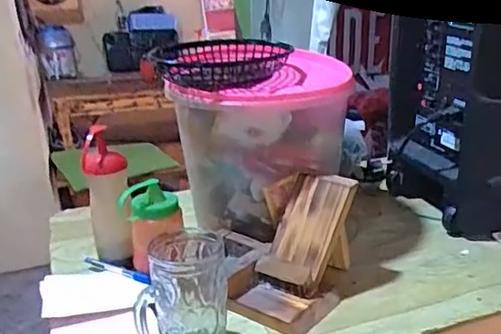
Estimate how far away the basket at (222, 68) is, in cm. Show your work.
Edges: (150, 58), (292, 52)
Real size ≈ 19.7 cm
Size in the image = sqrt((292 - 150)^2 + (58 - 52)^2) = 142 px
Focal length ≈ 560 px
Distance = focal length * real size / size in the image = 560 * 19.7 / 142 = 77.7 cm
